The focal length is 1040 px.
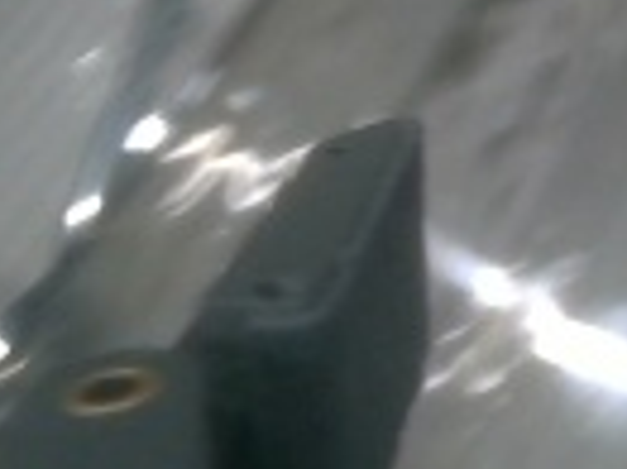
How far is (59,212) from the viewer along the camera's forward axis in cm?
29.9

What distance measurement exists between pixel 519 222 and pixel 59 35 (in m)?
0.15

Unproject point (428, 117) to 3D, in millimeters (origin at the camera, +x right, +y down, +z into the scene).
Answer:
(21, -22, 192)

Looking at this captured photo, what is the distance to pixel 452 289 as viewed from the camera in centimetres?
23.9

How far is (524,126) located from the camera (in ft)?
0.74

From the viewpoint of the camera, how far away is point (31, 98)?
1.043 ft

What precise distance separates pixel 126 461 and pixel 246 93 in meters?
0.15

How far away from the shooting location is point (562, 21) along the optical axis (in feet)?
0.73

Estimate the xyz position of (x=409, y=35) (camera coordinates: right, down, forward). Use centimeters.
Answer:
(2.3, -4.9, 25.7)

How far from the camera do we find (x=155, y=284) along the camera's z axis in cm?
21.9

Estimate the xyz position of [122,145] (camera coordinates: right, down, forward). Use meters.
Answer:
(-0.049, -0.025, 0.301)

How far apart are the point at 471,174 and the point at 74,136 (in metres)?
0.13

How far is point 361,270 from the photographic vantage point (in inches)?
3.15

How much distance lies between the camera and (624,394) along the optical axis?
0.23 metres

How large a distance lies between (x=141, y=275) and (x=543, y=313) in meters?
0.09

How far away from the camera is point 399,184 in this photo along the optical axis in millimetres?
91
